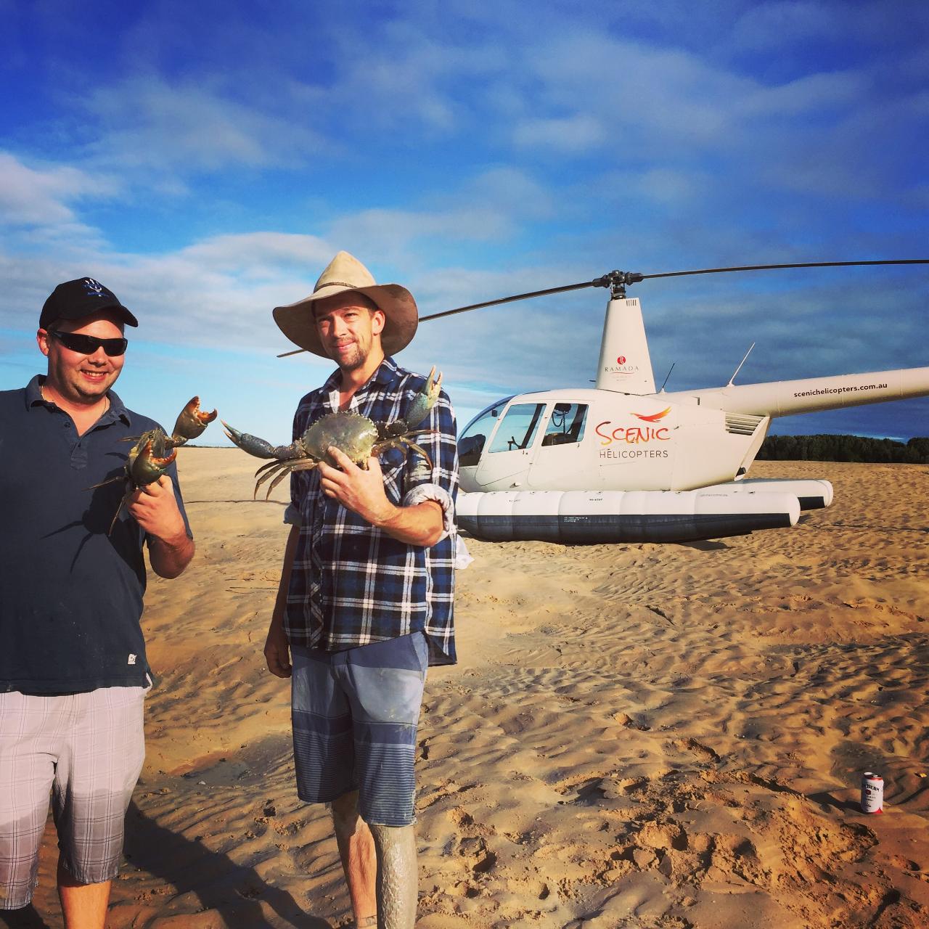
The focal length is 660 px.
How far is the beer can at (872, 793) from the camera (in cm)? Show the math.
Edges: (872, 772), (871, 814)
True size ≈ 21.9 cm
Size in the image = √((872 − 871)² + (814 − 772)²) = 42 px
Distance = focal length × true size ÷ size in the image = 660 × 21.9 ÷ 42 = 344.1 cm
